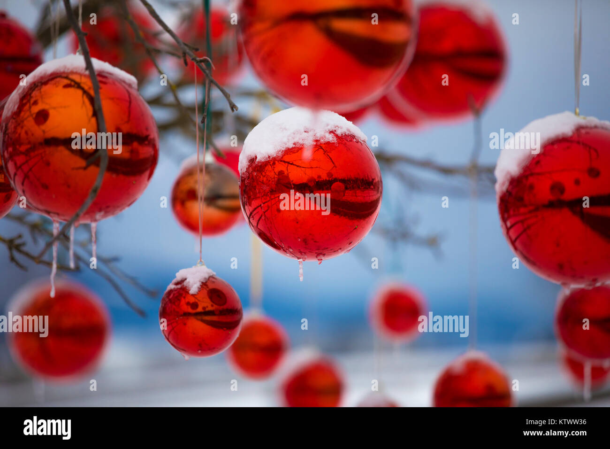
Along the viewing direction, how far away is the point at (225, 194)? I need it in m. The camera is 0.760 meters from the point at (225, 194).
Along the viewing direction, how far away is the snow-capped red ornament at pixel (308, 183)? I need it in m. The camera is 0.542 meters from the snow-capped red ornament at pixel (308, 183).
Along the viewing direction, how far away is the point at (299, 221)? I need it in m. The camera is 0.546 meters from the point at (299, 221).
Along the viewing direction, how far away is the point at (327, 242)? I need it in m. The camera is 0.553 meters from the point at (327, 242).
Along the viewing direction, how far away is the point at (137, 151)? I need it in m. The camera is 0.550 meters from the point at (137, 151).
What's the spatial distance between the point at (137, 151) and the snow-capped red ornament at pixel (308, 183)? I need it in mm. About 114 millimeters, straight-line.
